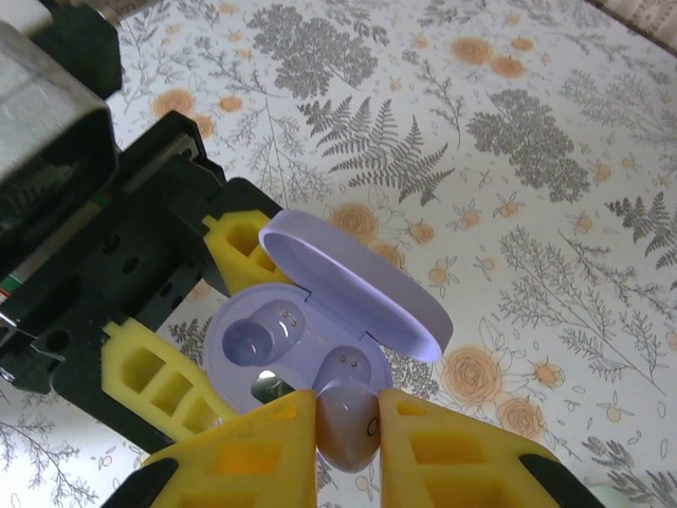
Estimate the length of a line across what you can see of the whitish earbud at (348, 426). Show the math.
Actual size ≈ 1.9 cm
Opposite edges: (348, 381), (348, 471)
Size in pixels = 471 − 381 = 90 px
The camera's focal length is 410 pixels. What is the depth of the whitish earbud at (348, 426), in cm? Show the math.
Distance = focal length × actual size / size in pixels = 410 × 1.9 / 90 = 8.7 cm
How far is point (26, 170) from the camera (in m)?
0.069
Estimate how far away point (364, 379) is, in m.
0.121
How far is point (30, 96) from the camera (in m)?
0.068
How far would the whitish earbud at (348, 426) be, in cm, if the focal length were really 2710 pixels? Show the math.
Distance = focal length × actual size / size in pixels = 2710 × 1.9 / 90 = 57.2 cm
